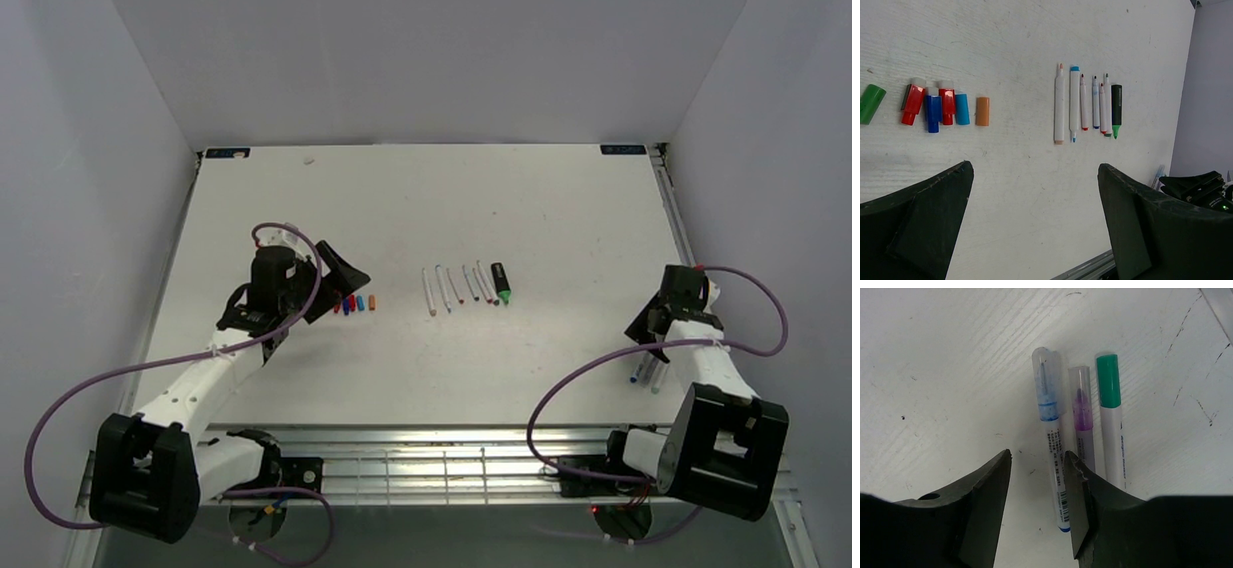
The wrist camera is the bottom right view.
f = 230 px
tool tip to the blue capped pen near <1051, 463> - 1.3 cm
